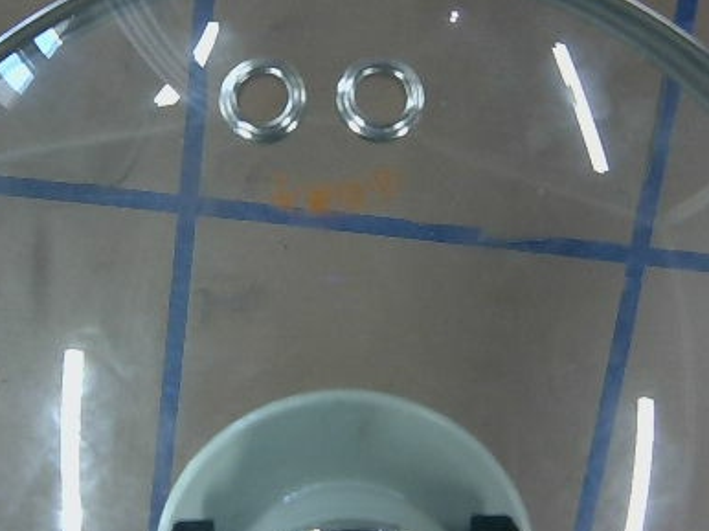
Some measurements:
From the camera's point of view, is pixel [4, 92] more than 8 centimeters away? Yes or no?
yes
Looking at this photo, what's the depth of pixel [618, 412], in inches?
17.0 inches
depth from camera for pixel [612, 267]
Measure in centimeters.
44.2 centimeters
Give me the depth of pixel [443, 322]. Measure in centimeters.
45.6 centimeters
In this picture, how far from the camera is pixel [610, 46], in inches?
8.0 inches
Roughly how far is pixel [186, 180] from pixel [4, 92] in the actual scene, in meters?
0.227 meters
